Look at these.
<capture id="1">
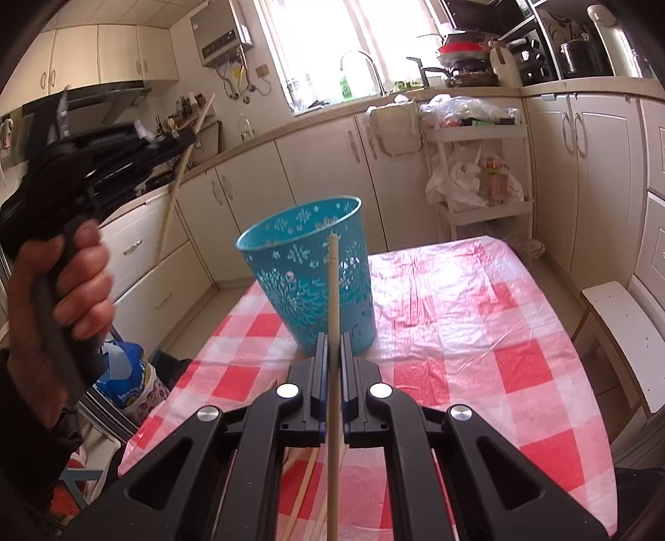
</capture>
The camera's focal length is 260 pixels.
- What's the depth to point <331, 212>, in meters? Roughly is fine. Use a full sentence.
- Relative to the camera, point <331, 212> sits at a depth of 0.30 m.
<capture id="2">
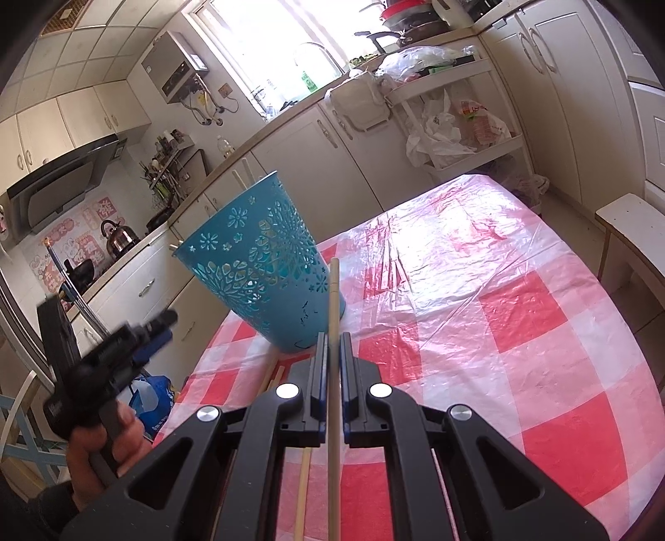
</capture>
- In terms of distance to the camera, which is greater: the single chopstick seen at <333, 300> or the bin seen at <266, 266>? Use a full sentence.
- Depth comparison of the single chopstick seen at <333, 300> and the bin seen at <266, 266>: the farther is the bin.
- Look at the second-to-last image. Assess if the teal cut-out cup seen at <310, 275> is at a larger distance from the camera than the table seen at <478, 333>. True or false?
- False.
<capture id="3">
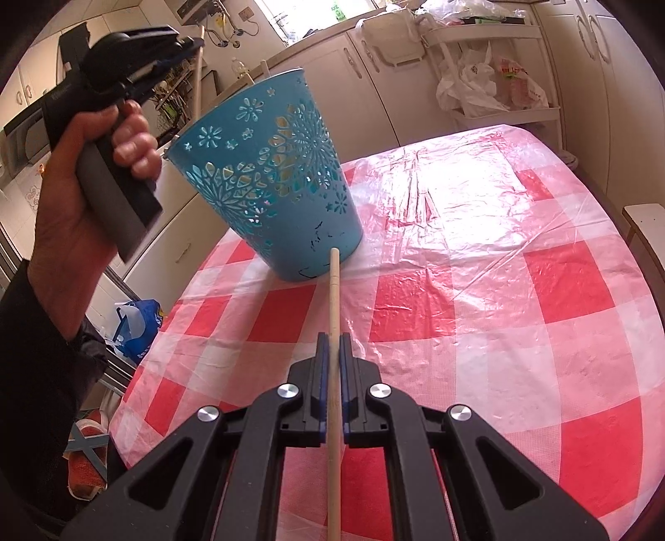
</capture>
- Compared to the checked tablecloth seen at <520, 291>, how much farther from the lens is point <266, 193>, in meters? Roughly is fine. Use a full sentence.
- The distance from the camera to point <266, 193> exceeds that to the checked tablecloth seen at <520, 291> by 0.04 m.
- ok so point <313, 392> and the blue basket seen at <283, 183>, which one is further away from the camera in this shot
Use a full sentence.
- When point <313, 392> and the blue basket seen at <283, 183> are compared by camera distance, the farther is the blue basket seen at <283, 183>.
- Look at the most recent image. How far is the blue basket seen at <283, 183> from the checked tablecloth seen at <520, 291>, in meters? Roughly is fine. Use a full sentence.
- The 3D distance between the blue basket seen at <283, 183> and the checked tablecloth seen at <520, 291> comes to 0.17 m.
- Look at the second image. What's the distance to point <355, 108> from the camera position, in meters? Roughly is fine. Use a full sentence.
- From the look of it, point <355, 108> is 0.74 m from the camera.
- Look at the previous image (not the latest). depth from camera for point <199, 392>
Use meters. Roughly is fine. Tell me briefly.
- The range from the camera to point <199, 392> is 0.30 m.
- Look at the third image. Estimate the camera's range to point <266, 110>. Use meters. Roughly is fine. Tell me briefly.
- The distance between the lens and point <266, 110> is 0.13 m.
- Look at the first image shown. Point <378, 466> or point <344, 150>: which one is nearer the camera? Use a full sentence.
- In the depth comparison of point <378, 466> and point <344, 150>, the closer one is point <378, 466>.
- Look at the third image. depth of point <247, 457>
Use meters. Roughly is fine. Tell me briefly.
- Point <247, 457> sits 0.05 m from the camera.
